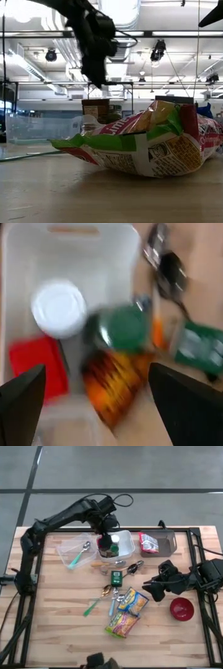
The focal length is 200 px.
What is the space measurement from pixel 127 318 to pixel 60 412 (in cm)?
17.1

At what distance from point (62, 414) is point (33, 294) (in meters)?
0.172

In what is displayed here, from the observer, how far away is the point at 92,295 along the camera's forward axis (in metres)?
0.282

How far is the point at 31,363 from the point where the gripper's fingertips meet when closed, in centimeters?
10.3

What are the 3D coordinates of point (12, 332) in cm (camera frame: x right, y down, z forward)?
(-12.7, -0.2, 24.0)

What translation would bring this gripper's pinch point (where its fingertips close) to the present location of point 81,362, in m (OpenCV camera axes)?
(-0.034, 0.019, 0.167)

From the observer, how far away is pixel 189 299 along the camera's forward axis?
0.315 m

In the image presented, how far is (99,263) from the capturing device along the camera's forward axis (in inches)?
11.13

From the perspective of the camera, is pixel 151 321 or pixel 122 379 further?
pixel 151 321

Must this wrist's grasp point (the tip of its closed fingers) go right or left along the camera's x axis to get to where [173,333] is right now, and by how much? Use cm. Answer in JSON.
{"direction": "right", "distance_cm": 8.8}

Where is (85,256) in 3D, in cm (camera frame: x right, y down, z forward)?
(-3.7, -10.9, 27.9)

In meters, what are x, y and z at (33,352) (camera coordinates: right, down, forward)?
(-0.076, 0.018, 0.186)

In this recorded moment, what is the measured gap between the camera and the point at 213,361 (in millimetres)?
285

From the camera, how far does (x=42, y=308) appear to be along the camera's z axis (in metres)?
0.159

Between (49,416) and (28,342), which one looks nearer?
(28,342)

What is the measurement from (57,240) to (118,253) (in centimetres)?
8.8

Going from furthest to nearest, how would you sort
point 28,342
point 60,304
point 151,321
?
point 151,321 > point 28,342 > point 60,304

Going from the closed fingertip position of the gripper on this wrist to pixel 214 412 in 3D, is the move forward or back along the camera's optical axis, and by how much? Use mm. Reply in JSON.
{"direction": "back", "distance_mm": 43}

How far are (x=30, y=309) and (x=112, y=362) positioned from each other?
0.132 meters

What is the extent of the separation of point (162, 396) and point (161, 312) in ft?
0.727

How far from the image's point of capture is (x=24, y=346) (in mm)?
185

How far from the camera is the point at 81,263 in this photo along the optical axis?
27.9 centimetres

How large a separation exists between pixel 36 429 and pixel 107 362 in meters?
0.144

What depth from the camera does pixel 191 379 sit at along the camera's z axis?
90mm

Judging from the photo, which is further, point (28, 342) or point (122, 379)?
point (122, 379)

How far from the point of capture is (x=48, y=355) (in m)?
0.187

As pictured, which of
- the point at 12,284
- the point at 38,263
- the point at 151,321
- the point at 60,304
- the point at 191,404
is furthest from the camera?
the point at 151,321
